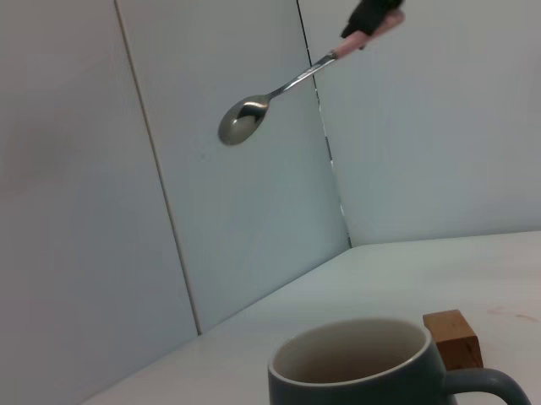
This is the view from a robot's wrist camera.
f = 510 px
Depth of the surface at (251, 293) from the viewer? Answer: 684 millimeters
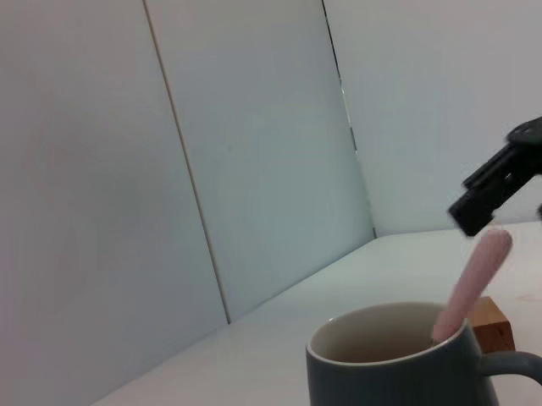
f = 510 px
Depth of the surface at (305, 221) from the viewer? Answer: 749 millimeters
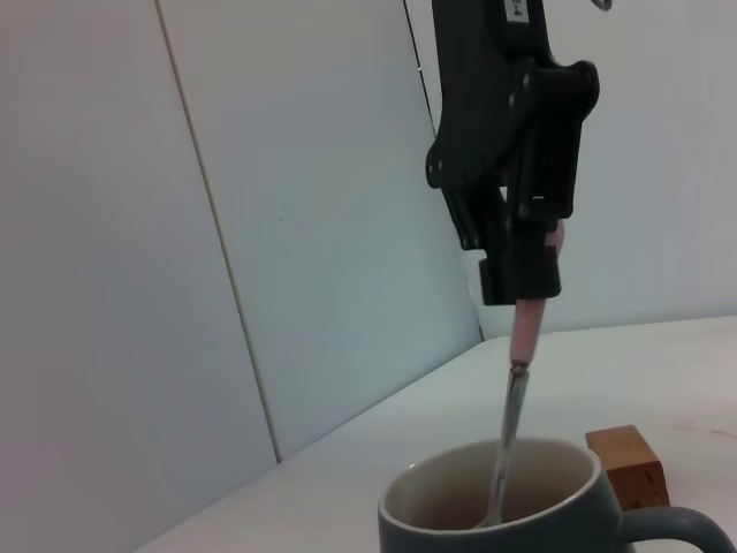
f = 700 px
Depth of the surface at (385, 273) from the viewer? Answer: 750 millimeters
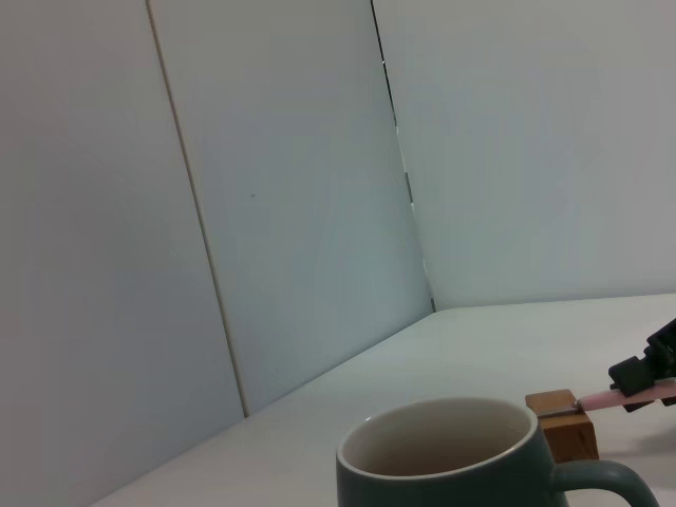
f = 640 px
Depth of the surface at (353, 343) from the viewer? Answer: 747 millimeters
